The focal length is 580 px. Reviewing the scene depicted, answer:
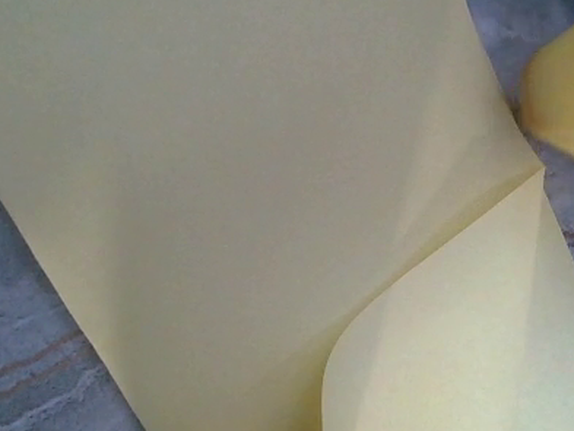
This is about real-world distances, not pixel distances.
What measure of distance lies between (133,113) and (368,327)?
0.053 m

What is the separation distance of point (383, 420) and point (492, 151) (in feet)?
0.200

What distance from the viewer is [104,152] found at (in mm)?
84

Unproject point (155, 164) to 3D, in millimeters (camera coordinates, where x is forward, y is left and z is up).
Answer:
(87, 19, 7)

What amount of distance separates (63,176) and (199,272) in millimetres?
23

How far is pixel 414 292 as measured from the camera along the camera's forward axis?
10.6 cm

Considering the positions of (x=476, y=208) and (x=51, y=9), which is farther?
(x=476, y=208)

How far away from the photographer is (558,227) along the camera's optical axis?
0.424ft

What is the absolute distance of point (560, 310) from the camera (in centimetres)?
12.6

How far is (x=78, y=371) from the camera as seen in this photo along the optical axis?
0.255 feet

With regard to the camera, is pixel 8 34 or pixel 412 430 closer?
pixel 8 34

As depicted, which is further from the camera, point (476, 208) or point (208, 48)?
point (476, 208)

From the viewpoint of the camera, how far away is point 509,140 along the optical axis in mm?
124

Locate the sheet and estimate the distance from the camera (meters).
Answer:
[218, 165], 0.092 meters

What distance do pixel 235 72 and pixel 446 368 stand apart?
0.218 ft

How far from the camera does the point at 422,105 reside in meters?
0.114

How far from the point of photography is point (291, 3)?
102 millimetres

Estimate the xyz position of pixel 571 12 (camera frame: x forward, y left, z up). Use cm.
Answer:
(14.1, -6.9, 4.9)
